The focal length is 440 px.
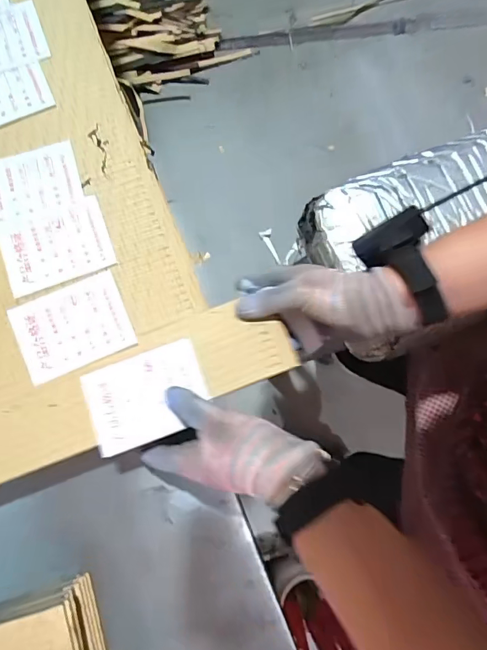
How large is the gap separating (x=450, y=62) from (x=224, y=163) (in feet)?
2.543

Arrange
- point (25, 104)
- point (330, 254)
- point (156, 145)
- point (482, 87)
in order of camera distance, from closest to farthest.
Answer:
point (25, 104) < point (330, 254) < point (156, 145) < point (482, 87)

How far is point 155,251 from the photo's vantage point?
1.383ft

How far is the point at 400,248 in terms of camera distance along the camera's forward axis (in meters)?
0.412

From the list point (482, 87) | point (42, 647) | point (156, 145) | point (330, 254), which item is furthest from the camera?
point (482, 87)

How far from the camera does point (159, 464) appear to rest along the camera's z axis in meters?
0.412

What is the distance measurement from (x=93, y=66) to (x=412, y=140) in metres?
1.366

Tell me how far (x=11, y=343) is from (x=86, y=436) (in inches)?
4.43

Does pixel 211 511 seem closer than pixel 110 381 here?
No

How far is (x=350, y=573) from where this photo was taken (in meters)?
0.316

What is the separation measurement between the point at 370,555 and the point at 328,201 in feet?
1.178

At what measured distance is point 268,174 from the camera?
4.922ft

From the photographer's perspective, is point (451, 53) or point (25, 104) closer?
point (25, 104)

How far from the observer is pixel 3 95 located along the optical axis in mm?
414

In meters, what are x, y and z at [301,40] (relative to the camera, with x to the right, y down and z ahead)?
(0.177, -0.889, 1.341)

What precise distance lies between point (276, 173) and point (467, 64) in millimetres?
675

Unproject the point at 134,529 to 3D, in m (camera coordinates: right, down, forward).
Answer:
(-0.112, 0.203, 0.447)

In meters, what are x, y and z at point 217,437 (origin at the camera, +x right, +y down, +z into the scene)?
(-0.023, 0.088, 0.356)

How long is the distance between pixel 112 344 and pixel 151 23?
3.766ft

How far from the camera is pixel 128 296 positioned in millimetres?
413

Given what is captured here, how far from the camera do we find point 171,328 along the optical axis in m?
0.418

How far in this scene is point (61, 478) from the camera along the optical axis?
1.454 ft
